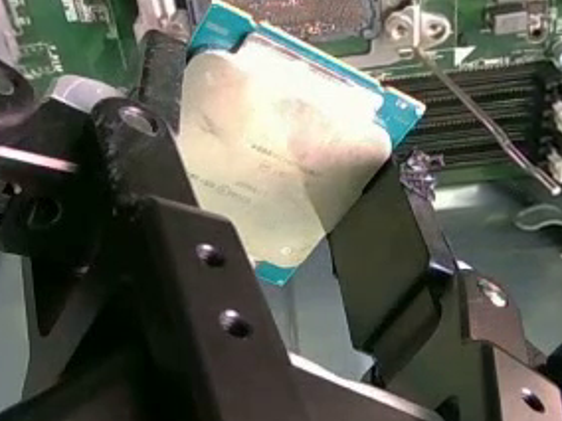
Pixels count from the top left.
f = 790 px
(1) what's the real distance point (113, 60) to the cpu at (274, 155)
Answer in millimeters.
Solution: 126 millimeters
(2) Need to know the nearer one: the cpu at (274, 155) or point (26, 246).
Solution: point (26, 246)
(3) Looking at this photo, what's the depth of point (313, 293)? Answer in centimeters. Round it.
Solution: 25 centimeters
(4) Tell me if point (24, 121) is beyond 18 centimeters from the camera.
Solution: no
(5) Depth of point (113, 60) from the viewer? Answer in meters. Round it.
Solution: 0.25 meters
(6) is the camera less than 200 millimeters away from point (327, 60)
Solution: yes
